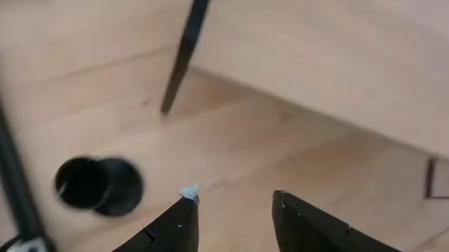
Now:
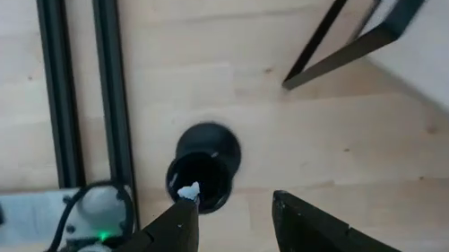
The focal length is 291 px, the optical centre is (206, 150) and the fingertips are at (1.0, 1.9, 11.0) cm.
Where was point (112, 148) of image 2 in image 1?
[13, 207]
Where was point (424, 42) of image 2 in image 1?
[223, 48]
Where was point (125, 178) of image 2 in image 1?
[34, 232]
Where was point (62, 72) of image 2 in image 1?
out of view
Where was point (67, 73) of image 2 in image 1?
out of view
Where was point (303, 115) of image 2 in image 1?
[185, 132]
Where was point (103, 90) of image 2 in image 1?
out of view
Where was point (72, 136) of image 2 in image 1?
out of view
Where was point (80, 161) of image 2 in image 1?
out of view
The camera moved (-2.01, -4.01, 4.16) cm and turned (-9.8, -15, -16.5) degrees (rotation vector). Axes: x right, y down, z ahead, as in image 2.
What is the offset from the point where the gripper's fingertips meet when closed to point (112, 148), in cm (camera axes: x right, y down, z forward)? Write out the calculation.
In image 1: (13, 207)
Lens distortion: small
Corrected for the turn = (13, 207) rotated by (9.8, 15, 16.5) degrees = (108, 113)
Parallax in y = 113 − 148 = -35 px
Pixels from centre = 113 − 150 = -37 px
Depth = (focal length × move down − pixels from centre × move ahead) / parallax = (291 × (-4.01) − (-37) × 4.16) / (-35) = (-1166.91 − (-153.92)) / (-35) = -1012.99 / (-35) = 28.9 cm
Right of the camera = (x − centre x) × depth / focal length = (112 − 206) × 28.9 / 291 = -9.3 cm
Down from the camera = (y − centre y) × depth / focal length = (148 − 150) × 28.9 / 291 = -0.2 cm
Offset = (right, down, depth) − fingertips = (-9.3, -0.2, 28.9) − (1.0, 1.9, 11.0) = (-10.3, -2.1, 17.9) cm
Between the fingers? no
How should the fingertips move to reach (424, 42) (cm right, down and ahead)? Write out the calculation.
In image 1: (223, 48)
Lens distortion: small
Corrected for the turn = (223, 48) rotated by (9.8, 15, 16.5) degrees = (348, 2)
Parallax in x = 348 − 424 = -76 px
Pixels from centre = 348 − 206 = 142 px
Depth = (focal length × move right − pixels from centre × move ahead) / parallax = (291 × (-2.01) − 142 × 4.16) / (-76) = (-584.91 − 590.72) / (-76) = -1175.63 / (-76) = 15.5 cm
Right of the camera ≈ 11.8 cm
Down from the camera ≈ -5.9 cm
Offset = (right, down, depth) − fingertips = (11.8, -5.9, 15.5) − (1.0, 1.9, 11.0) = (10.8, -7.8, 4.5) cm
Between the fingers? no
